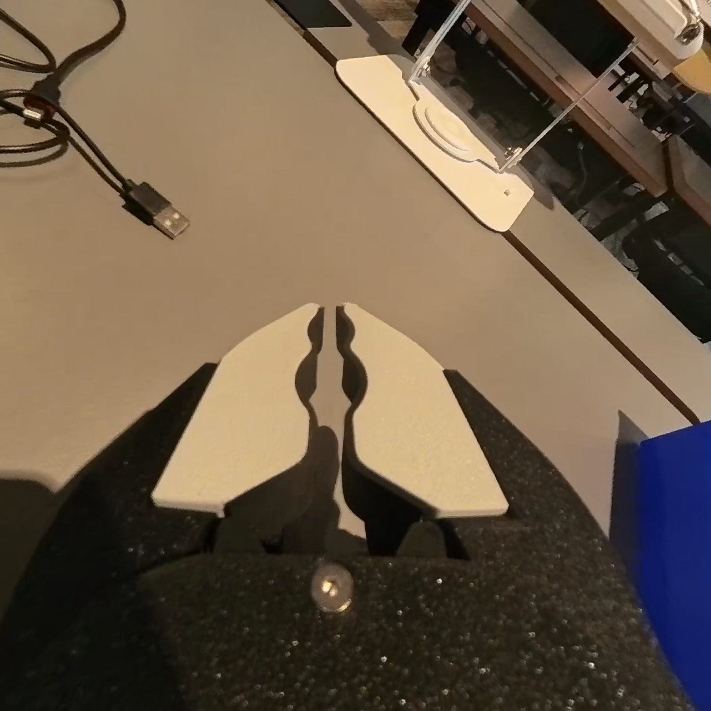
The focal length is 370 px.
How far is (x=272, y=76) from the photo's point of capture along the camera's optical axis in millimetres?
270

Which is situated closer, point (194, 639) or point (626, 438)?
point (194, 639)

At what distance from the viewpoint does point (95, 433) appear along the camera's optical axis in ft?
0.410

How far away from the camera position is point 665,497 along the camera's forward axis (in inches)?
10.23

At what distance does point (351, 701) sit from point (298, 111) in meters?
0.324

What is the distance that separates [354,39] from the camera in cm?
37.5

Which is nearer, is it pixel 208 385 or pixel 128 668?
pixel 128 668

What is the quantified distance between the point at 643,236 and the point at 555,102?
0.973 meters

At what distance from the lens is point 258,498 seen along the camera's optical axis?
67 mm

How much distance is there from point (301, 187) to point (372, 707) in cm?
24.6

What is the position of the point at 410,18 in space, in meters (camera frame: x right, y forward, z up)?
(0.479, 3.097, 3.012)

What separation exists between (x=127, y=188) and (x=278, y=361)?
139 millimetres

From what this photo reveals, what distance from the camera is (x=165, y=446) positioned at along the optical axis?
0.070 meters

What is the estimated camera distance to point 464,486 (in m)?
0.069

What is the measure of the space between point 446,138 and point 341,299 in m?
0.250

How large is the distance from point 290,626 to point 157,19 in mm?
350

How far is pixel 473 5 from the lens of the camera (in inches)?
45.45

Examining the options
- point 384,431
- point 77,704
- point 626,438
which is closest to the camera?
point 77,704

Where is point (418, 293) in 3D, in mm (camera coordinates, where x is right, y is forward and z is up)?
(41, 249, 43)

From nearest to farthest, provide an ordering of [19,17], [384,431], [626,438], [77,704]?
1. [77,704]
2. [384,431]
3. [19,17]
4. [626,438]

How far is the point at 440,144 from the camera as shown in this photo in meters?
0.350

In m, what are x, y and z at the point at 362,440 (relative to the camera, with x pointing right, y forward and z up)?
(0.001, 0.075, -0.017)
